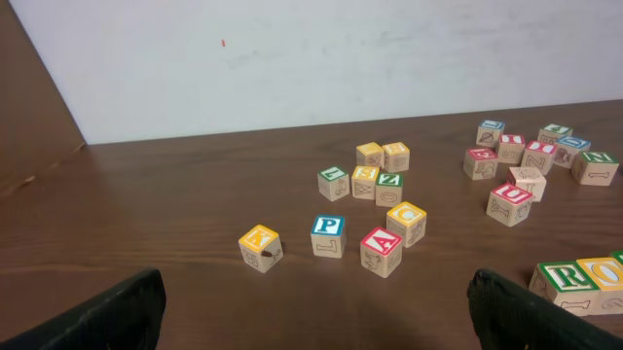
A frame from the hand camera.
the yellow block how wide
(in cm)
4.6
